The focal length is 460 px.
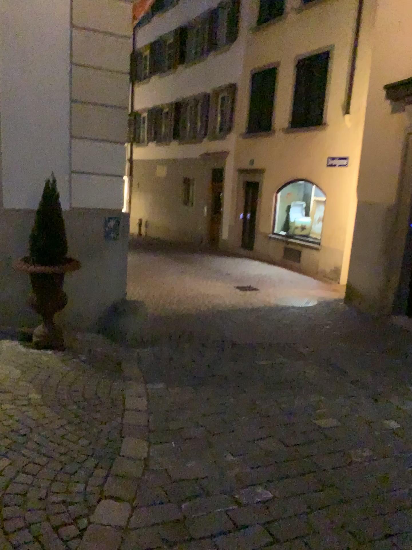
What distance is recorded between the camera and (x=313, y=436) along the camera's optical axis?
284 cm

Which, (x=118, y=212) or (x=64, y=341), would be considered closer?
(x=64, y=341)

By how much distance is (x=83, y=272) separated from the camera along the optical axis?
4.49 metres

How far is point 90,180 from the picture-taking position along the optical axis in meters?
4.36

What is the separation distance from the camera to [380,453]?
2.69m

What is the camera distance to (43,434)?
2518 millimetres

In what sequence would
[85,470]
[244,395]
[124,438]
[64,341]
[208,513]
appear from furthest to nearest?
[64,341]
[244,395]
[124,438]
[85,470]
[208,513]

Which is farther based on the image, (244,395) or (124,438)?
(244,395)

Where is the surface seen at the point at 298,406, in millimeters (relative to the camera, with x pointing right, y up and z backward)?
(671, -987, -3281)

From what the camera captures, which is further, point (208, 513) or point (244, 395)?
point (244, 395)

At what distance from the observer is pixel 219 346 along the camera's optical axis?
4645 millimetres

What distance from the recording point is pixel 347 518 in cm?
210

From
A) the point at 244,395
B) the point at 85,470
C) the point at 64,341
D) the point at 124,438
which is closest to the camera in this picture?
the point at 85,470

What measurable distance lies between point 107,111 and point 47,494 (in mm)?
3353

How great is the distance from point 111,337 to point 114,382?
111 centimetres

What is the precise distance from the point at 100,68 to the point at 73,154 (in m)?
0.82

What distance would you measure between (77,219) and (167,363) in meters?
1.62

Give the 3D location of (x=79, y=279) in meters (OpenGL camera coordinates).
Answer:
(-1.24, -0.10, -4.50)

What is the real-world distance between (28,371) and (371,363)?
9.99ft

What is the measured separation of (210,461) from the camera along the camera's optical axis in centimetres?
249

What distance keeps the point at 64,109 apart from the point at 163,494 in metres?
3.37

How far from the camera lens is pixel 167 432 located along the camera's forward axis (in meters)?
2.77

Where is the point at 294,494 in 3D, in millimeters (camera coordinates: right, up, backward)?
(438, -1110, -2248)
